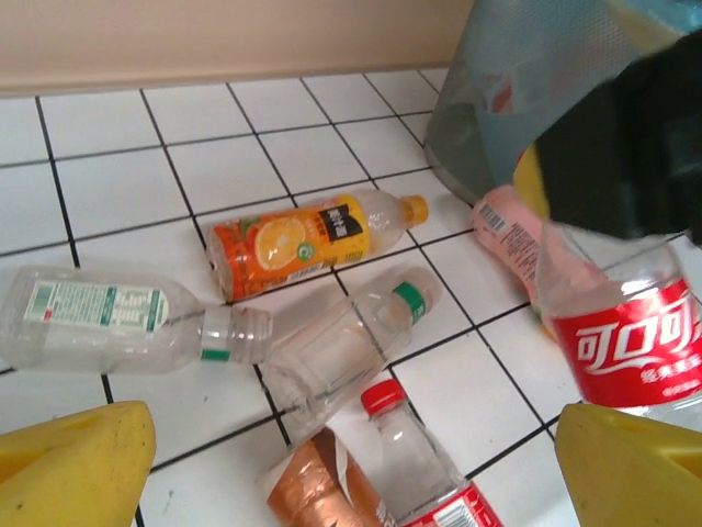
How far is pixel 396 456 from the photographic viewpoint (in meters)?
0.289

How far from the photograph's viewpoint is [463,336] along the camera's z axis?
0.395 m

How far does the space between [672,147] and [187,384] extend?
0.307m

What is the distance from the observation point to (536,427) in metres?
0.359

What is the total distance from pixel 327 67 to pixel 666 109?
1.845 feet

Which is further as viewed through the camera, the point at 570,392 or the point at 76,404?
the point at 570,392

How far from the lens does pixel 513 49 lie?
392mm

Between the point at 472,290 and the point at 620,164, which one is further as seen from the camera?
the point at 472,290

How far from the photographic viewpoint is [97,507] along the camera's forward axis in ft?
0.246

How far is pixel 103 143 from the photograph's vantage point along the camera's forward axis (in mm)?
427

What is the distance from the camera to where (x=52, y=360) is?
26.5 centimetres

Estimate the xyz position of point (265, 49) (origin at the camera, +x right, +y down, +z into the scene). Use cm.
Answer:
(-10.9, -28.4, 56.8)

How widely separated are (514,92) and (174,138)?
0.346 m

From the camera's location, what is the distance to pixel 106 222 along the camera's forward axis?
0.375m

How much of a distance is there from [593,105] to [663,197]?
4.0cm

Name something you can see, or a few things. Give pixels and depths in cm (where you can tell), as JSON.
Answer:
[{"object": "clear green-label bottle", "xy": [109, 318]}, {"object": "orange-label bottle", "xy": [296, 235], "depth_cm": 34.4}, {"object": "red-capped cola bottle", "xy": [422, 460], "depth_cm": 28.4}]

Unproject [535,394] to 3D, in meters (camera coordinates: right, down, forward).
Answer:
(0.163, 0.112, 0.377)
